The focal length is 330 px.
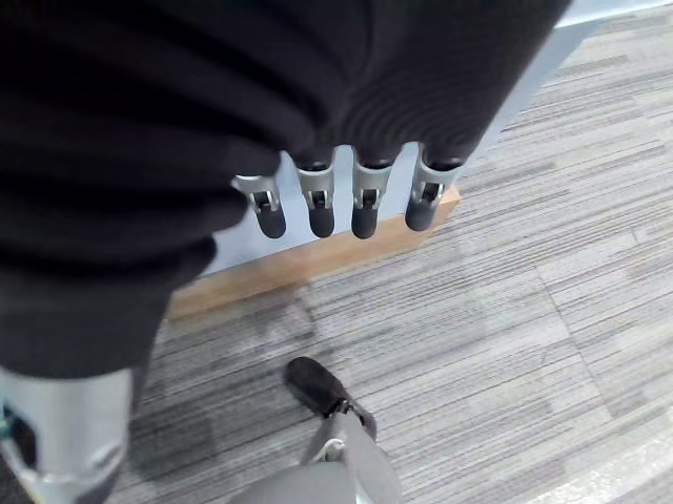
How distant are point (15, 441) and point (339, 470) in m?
0.194

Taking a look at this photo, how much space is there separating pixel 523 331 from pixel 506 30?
671 millimetres

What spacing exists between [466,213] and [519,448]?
0.440m

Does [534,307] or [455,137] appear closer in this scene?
[455,137]

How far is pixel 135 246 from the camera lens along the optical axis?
86 mm

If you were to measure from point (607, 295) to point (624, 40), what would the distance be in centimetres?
71.7

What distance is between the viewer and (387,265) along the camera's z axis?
64.5 cm

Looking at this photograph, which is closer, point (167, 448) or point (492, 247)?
point (167, 448)

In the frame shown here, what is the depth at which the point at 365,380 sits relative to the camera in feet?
1.933

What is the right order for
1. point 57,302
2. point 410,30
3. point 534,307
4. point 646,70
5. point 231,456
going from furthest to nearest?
point 646,70, point 534,307, point 231,456, point 57,302, point 410,30

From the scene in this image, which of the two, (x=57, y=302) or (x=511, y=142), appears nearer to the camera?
(x=57, y=302)

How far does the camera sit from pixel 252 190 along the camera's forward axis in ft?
0.667

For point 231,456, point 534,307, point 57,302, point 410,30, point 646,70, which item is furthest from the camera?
point 646,70

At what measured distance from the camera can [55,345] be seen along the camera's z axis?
0.117 meters

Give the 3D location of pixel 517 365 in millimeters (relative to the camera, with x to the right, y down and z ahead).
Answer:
(361, 179, 606)

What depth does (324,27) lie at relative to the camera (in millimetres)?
60

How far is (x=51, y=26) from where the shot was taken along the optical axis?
6.1cm

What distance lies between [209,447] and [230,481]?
0.059m

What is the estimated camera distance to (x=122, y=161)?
0.071 metres

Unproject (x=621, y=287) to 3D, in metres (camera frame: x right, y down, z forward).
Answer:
(0.600, 0.038, 0.656)

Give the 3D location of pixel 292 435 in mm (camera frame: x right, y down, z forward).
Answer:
(-43, 266, 526)

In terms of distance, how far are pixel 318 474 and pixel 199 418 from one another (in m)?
0.367

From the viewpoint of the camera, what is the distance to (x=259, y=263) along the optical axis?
1.566 ft
